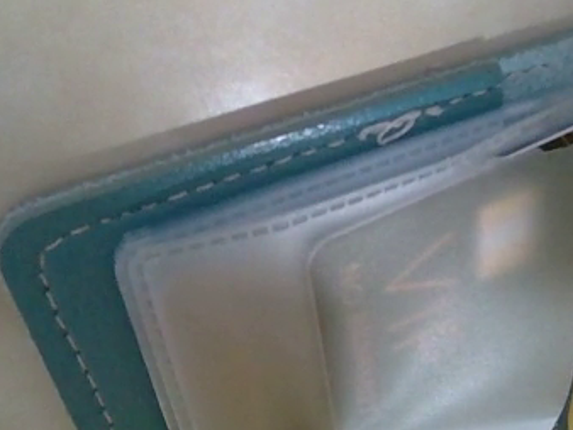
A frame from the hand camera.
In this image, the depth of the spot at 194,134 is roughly 7 centimetres.
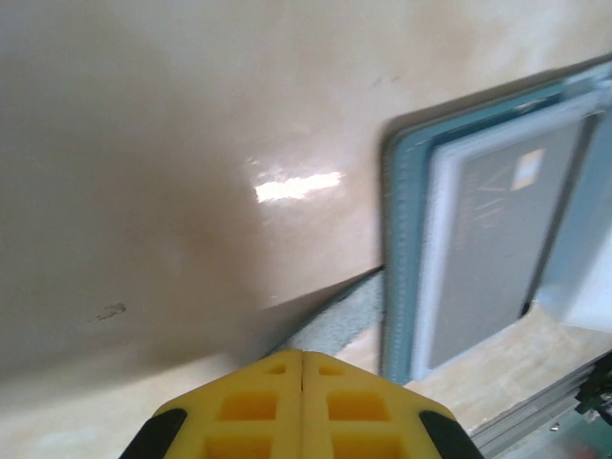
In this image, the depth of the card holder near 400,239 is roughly 10 centimetres.
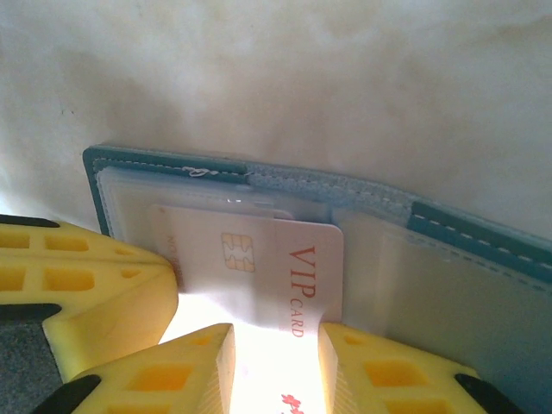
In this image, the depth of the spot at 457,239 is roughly 7 centimetres.
